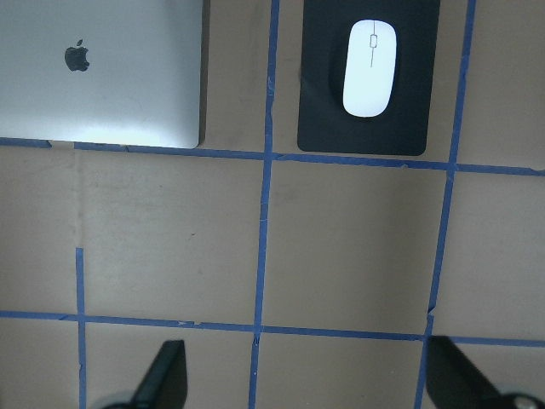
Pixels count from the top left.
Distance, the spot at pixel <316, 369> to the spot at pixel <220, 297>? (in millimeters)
172 mm.

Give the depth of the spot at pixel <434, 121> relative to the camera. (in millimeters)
504 mm.

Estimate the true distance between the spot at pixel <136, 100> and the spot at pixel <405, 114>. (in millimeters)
339 mm.

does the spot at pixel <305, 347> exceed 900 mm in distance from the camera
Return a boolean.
False

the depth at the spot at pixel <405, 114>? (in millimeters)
502 mm.

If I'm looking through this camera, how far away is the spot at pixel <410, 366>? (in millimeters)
563 mm.

